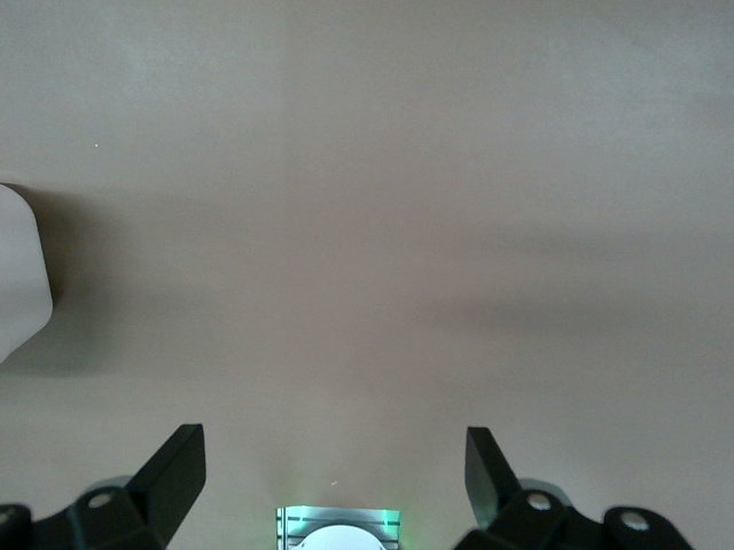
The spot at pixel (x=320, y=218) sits 54.7 centimetres from the camera.
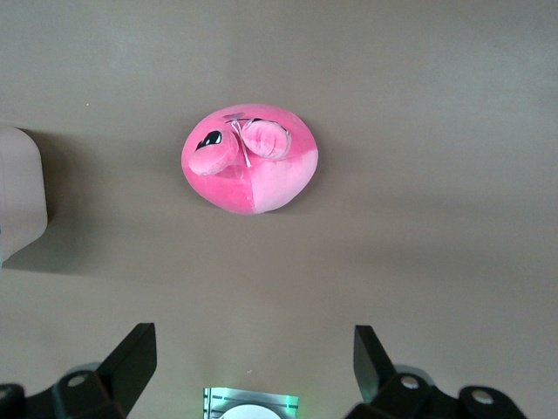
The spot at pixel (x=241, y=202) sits 43.6 centimetres from the camera.
